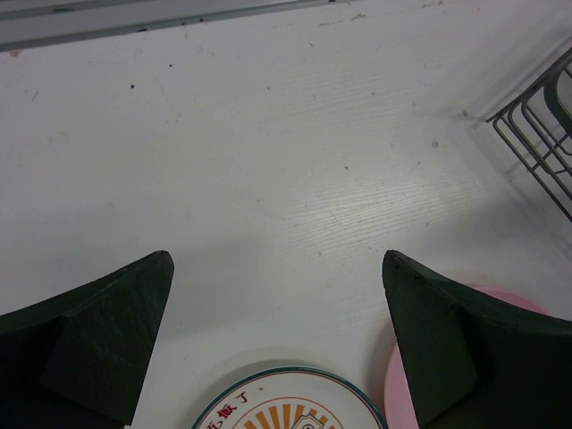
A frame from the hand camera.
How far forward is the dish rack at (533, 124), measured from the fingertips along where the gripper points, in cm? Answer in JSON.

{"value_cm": 21.9}

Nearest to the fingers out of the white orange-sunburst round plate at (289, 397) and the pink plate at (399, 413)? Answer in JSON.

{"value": "white orange-sunburst round plate"}

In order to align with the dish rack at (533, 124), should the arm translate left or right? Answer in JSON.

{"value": "right"}

